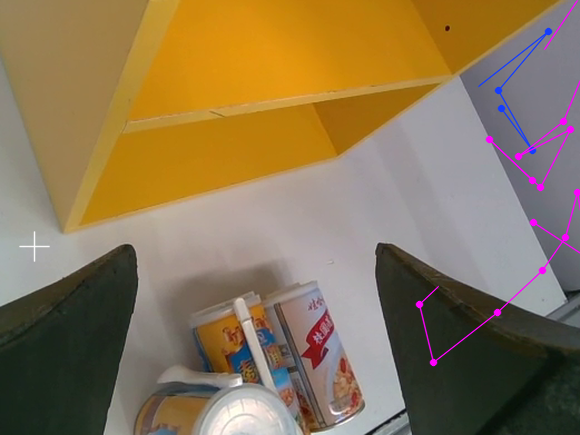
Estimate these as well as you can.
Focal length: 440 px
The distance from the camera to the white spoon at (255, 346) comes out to 34 centimetres.
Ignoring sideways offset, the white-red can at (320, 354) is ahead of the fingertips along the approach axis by 6 centimetres.
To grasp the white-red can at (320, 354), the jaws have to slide right.
